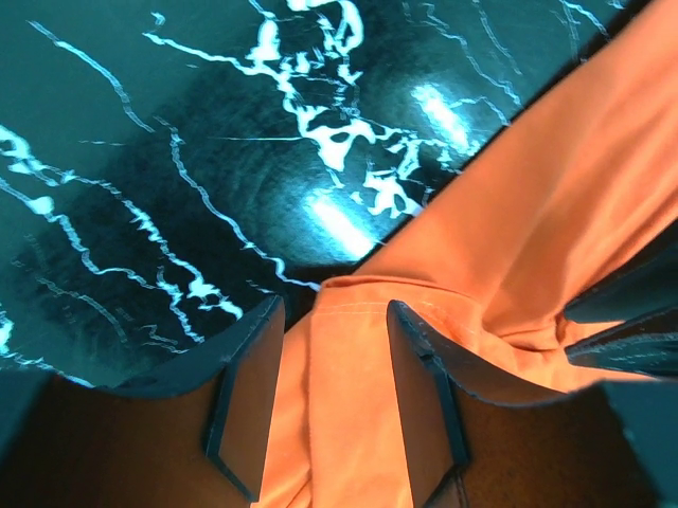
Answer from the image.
Relative to my fingertips, how far to the side is the cloth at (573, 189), in inches? Roughly is fine. 5 inches right
Distance the end effector must still advance to come level with the cloth, in inches? Roughly is fine. 4 inches
